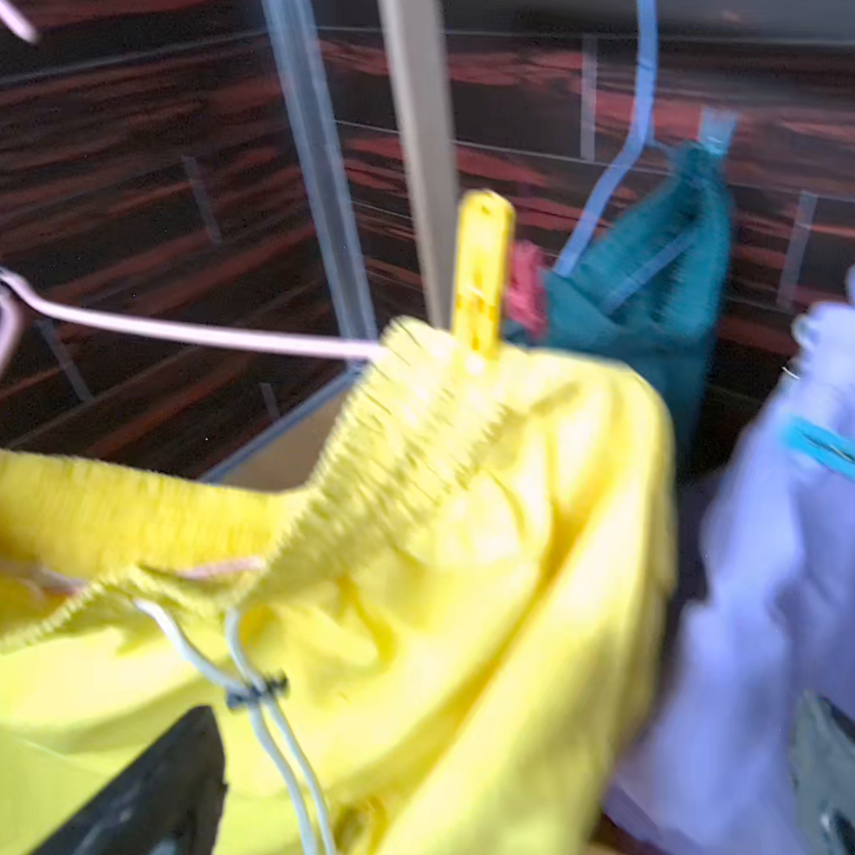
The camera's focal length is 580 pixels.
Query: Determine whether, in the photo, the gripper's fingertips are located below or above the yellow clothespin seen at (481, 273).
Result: Below.
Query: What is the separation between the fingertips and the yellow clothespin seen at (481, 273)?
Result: 0.131 metres.
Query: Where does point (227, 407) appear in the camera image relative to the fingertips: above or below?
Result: Above.
